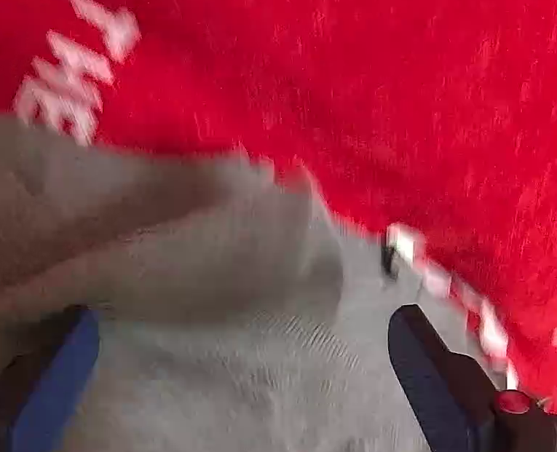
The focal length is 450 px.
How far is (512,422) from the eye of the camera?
2.79 inches

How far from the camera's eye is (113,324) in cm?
13.0

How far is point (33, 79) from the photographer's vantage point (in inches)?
6.25

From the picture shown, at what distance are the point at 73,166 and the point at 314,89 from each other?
3.83 inches

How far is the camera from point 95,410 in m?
0.12

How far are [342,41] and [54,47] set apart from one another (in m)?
0.12

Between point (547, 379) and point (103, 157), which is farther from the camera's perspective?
point (547, 379)

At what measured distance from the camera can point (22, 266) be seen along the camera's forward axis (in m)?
0.12

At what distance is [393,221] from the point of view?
0.28 metres

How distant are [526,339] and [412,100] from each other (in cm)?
39.8

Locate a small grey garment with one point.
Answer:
(224, 407)

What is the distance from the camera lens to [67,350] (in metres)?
0.09

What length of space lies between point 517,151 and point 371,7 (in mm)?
110

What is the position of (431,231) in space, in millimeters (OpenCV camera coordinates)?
(95, 5, 267)

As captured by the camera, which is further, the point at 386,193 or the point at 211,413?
the point at 386,193

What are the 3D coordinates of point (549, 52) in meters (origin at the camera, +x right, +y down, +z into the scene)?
(0.118, -0.070, 0.157)

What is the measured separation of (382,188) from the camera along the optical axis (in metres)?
0.23

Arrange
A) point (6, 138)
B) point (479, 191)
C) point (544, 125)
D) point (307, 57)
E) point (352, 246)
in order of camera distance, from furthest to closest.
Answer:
point (352, 246)
point (479, 191)
point (544, 125)
point (307, 57)
point (6, 138)
